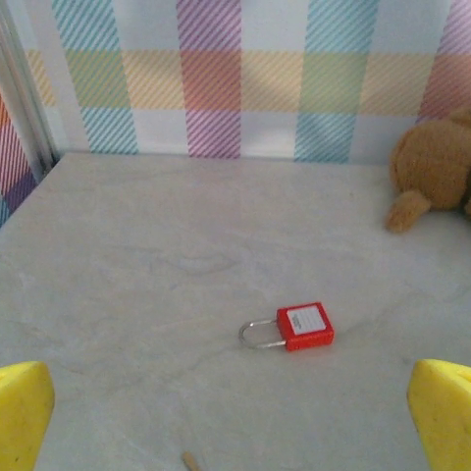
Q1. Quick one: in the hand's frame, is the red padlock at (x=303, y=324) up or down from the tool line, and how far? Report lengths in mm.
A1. For the arm to point straight at the red padlock at (x=303, y=324), its up/down shift in the end effector's frame is 161 mm down.

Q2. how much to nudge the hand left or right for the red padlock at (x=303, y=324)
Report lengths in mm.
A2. The off-center distance of the red padlock at (x=303, y=324) from the gripper centerline is 72 mm to the right.

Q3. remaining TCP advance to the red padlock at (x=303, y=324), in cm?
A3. Only counting the approach direction, the red padlock at (x=303, y=324) is forward of the fingertip plane by 22.2 cm.

